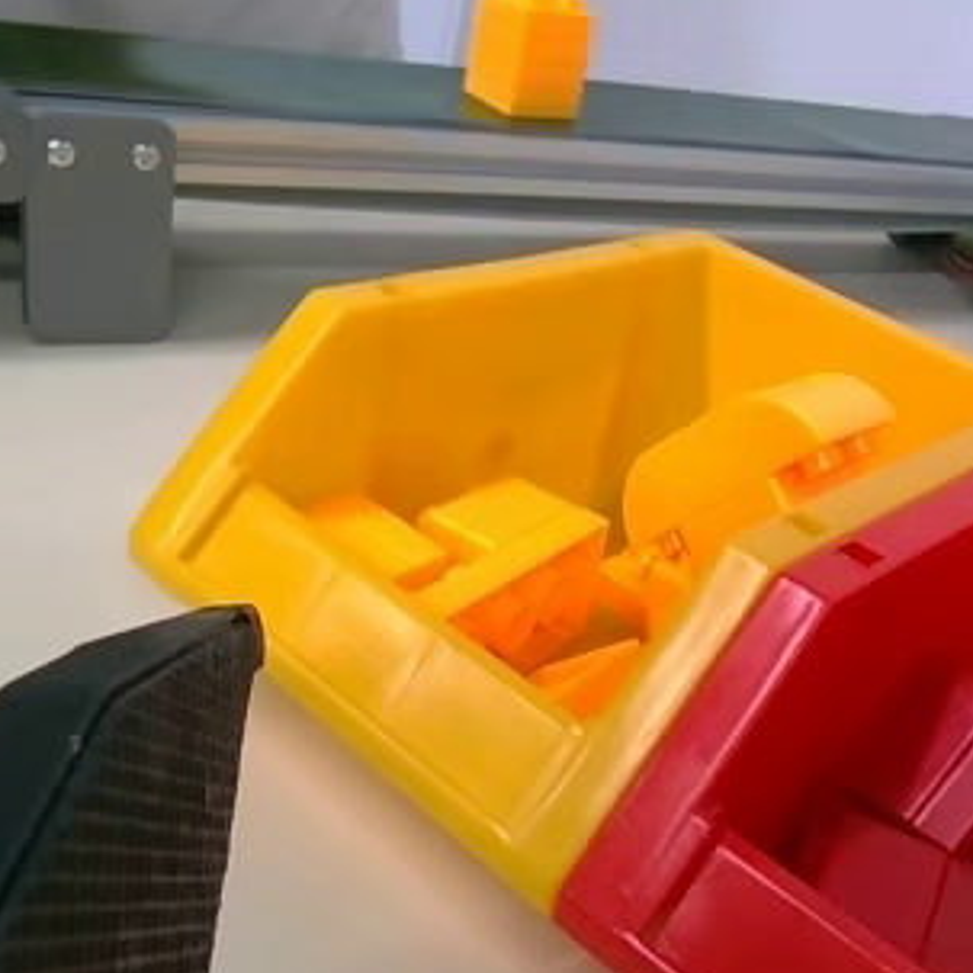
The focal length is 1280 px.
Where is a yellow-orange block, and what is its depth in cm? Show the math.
Location: (534, 27)
Endpoints: (475, 38), (589, 57)
Size in pixels = √((589 − 475)² + (57 − 38)²) = 116 px
True size ≈ 4.3 cm
Depth = focal length × true size ÷ size in pixels = 1280 × 4.3 ÷ 116 = 47.4 cm
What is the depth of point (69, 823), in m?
0.067
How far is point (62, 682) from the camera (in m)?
0.076
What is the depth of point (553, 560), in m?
0.268
